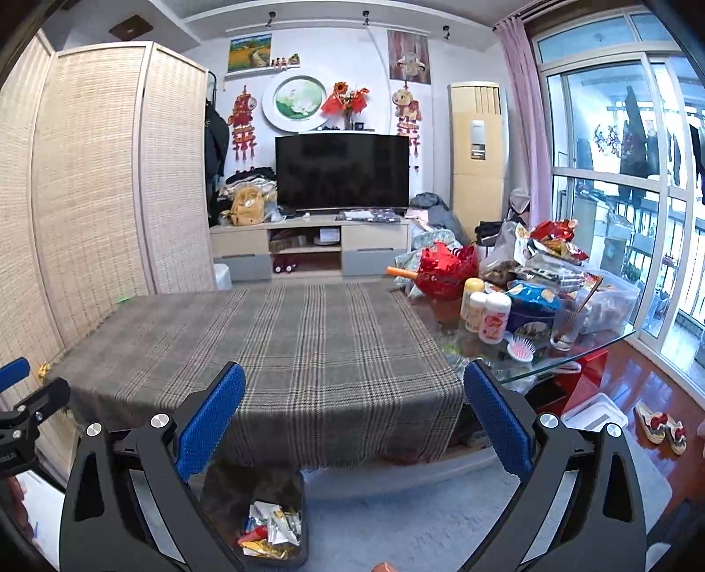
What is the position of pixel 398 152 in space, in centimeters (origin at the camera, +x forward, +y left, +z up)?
(201.2, -38.5, 112.9)

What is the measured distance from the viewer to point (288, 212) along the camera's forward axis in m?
2.051

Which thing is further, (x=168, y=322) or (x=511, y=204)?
(x=511, y=204)

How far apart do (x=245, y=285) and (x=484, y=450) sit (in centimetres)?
178.8

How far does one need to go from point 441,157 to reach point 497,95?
81.8cm

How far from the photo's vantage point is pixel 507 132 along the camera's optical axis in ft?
5.137

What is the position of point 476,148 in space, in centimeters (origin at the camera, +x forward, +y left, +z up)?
(173.6, -95.9, 109.5)

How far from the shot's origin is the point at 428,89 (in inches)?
74.95

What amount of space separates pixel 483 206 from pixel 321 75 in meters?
1.758

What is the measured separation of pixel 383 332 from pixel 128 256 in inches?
38.73

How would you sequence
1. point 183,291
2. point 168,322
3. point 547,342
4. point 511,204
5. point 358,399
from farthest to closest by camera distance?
point 511,204, point 183,291, point 168,322, point 547,342, point 358,399

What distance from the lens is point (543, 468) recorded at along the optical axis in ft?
0.155

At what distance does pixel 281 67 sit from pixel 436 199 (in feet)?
5.906

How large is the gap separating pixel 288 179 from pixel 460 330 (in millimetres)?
1848

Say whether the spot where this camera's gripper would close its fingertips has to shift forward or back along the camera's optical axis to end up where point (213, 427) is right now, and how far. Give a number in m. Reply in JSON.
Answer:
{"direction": "back", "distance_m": 0.046}

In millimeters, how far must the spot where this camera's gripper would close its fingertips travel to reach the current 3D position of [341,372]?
359

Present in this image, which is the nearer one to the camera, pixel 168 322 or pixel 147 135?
pixel 168 322

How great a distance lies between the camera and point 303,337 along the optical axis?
57.9 centimetres

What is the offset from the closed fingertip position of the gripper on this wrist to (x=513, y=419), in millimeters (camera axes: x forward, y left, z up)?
(-58, -53, -7)

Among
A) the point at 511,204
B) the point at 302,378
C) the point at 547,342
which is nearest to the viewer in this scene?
the point at 302,378

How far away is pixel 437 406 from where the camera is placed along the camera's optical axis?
40.7 cm

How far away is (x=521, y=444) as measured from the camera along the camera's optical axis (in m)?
0.062

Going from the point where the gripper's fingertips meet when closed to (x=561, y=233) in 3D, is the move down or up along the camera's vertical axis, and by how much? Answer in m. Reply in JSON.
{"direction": "up", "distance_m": 0.234}

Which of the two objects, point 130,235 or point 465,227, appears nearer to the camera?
point 130,235

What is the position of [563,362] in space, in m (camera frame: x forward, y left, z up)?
(0.457, -0.475, -0.165)

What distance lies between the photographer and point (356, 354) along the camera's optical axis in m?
0.519

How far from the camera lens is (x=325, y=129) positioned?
2000 mm
